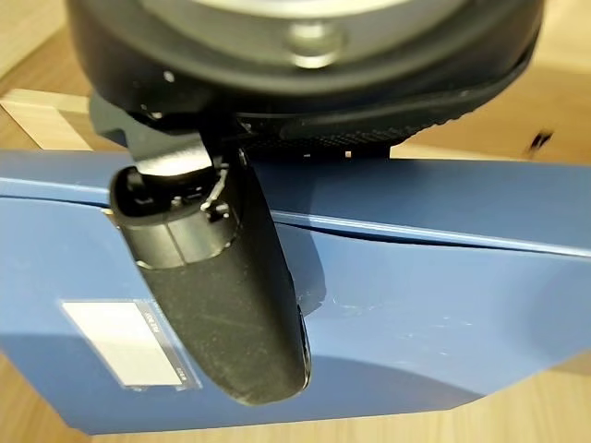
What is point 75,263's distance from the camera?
101 millimetres

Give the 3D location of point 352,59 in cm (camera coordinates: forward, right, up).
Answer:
(4.4, 0.9, 2.7)

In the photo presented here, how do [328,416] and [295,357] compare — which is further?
[328,416]

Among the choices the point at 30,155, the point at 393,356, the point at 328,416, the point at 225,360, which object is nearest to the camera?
the point at 225,360

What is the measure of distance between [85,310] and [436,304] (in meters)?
0.141

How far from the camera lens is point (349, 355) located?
0.129 metres

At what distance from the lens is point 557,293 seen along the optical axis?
3.64 inches

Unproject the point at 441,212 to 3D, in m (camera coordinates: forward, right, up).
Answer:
(0.085, 0.045, 0.005)

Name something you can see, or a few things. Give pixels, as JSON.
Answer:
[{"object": "folder", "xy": [416, 314]}]

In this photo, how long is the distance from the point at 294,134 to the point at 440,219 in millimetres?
52

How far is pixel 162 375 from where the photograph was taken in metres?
0.151

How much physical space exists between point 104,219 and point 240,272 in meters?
0.057

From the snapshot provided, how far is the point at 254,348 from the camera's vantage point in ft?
0.230

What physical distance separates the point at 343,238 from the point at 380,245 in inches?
0.46

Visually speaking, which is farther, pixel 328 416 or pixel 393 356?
pixel 328 416

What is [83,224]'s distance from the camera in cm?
9.0

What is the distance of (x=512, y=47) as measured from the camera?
4.9cm

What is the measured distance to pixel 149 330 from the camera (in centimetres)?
12.6
